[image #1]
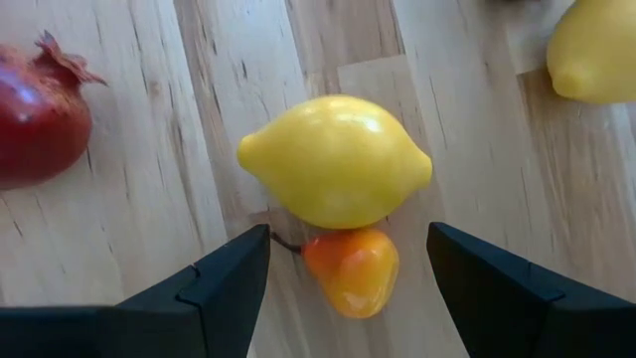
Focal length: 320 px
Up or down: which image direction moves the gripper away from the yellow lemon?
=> down
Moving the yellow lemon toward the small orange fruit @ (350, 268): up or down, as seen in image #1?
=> down
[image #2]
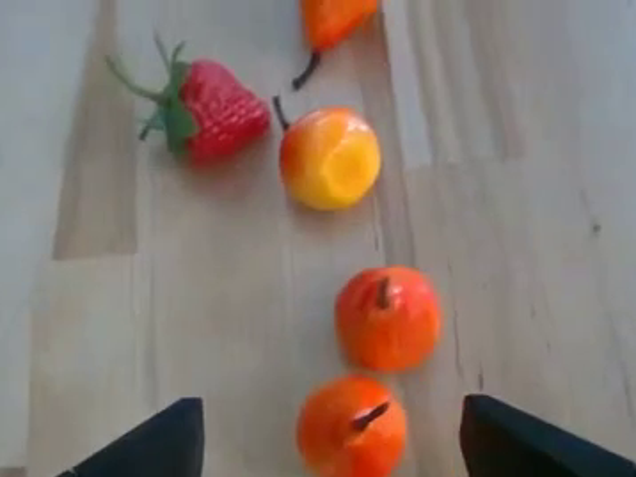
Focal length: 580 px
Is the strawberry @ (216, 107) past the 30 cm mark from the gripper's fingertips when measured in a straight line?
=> No
